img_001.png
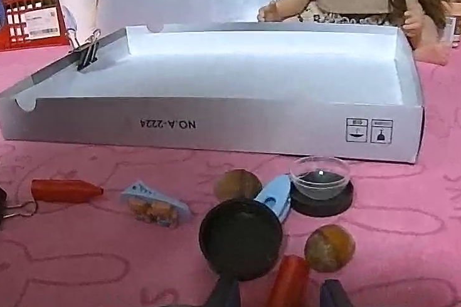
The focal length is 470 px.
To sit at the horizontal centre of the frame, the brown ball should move left.
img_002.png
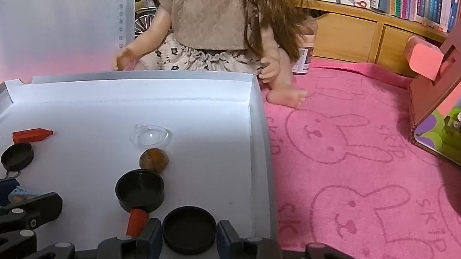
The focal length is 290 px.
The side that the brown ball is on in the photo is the left.
